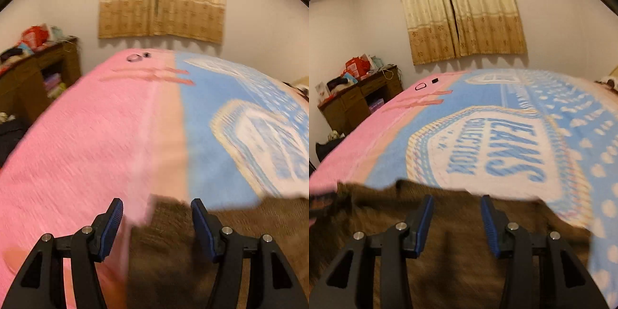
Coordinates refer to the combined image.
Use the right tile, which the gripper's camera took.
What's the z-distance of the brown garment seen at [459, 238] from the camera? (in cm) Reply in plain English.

The brown garment seen at [459, 238] sits 14.7 centimeters from the camera.

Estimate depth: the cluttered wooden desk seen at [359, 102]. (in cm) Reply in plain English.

The distance between the lens and the cluttered wooden desk seen at [359, 102] is 127.7 centimeters.

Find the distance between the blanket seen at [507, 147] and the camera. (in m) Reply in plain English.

The blanket seen at [507, 147] has a depth from the camera of 0.258 meters.

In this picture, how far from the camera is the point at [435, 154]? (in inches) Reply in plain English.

The range from the camera to the point at [435, 154] is 10.7 inches.

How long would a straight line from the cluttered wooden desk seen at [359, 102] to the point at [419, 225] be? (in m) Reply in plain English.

Straight-line distance, the cluttered wooden desk seen at [359, 102] to the point at [419, 225]: 1.779 meters.

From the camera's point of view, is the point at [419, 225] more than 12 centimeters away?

No

